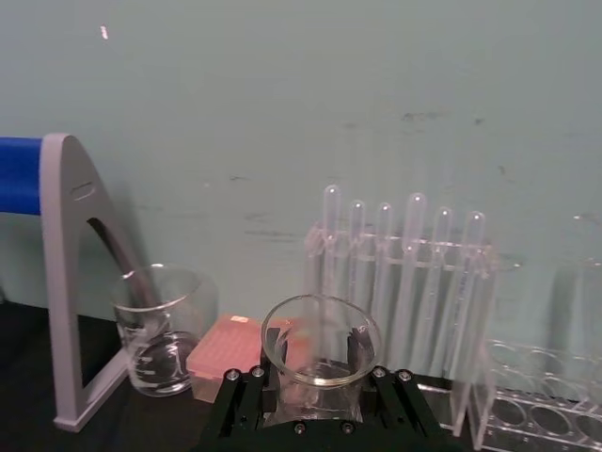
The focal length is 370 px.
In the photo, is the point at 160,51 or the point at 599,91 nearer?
the point at 599,91

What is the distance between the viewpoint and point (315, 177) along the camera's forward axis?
36.5 centimetres

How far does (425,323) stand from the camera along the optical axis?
1.279 feet

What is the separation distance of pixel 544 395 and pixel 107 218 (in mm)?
466

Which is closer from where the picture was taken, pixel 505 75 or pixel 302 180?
pixel 505 75

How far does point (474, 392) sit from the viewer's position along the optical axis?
13.90 inches

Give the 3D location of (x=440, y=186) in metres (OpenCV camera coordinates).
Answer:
(0.130, -0.036, 0.337)

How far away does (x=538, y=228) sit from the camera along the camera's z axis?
330 mm

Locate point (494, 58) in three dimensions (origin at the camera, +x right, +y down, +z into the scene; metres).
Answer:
(0.154, -0.132, 0.289)

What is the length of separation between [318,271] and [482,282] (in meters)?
0.159

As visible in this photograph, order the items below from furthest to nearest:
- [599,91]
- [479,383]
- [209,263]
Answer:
1. [209,263]
2. [479,383]
3. [599,91]

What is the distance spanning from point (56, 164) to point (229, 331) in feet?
0.776

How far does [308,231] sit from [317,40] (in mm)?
180

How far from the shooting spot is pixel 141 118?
0.389 meters

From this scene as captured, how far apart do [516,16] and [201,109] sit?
0.279 m

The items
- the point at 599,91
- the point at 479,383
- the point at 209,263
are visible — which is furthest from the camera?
the point at 209,263

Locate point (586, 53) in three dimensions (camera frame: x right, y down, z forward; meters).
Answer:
(0.214, -0.129, 0.274)

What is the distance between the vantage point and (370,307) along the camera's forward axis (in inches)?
15.89

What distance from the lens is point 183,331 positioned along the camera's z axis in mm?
382

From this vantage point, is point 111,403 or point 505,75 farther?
point 111,403

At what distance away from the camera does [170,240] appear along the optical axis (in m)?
0.443

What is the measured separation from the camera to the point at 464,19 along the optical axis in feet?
0.932

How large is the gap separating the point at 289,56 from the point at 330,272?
21.5cm
